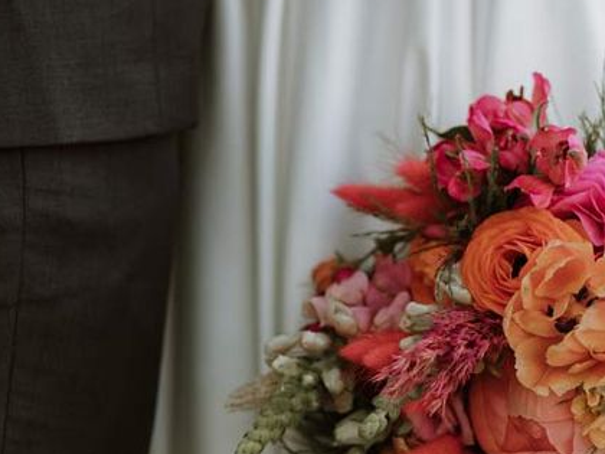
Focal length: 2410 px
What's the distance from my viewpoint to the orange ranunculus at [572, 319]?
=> 1.19m
